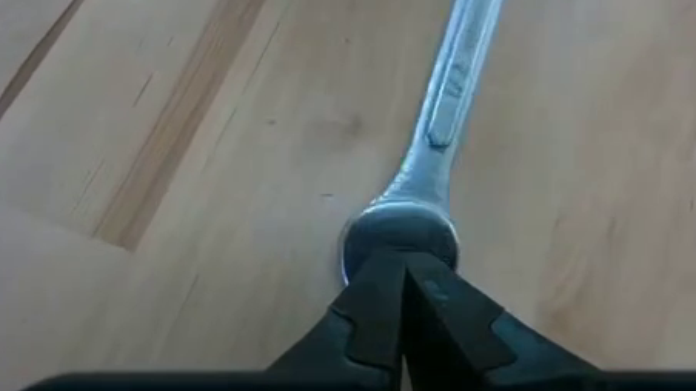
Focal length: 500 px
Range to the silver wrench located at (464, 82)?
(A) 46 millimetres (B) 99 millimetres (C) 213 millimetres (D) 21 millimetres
(B)
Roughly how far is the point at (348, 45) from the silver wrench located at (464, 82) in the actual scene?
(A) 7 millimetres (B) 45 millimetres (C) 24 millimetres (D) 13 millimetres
(C)
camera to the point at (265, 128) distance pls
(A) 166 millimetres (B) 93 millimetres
(B)
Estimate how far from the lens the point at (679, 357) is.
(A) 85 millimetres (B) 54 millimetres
(A)
